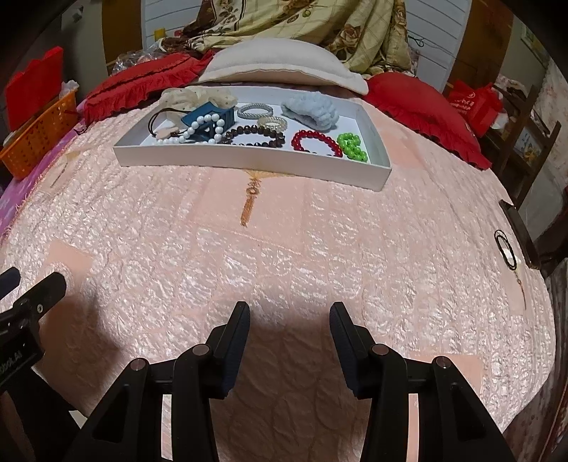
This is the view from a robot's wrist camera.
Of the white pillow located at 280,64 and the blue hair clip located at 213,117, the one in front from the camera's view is the blue hair clip.
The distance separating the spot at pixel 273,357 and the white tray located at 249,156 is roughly 0.183 m.
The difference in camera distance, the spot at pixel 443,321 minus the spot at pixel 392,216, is -0.056 m.
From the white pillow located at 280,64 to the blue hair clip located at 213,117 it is 0.273 m.
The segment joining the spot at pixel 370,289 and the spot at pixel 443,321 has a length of 0.079 m.
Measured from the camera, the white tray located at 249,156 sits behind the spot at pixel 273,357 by 0.077 m.
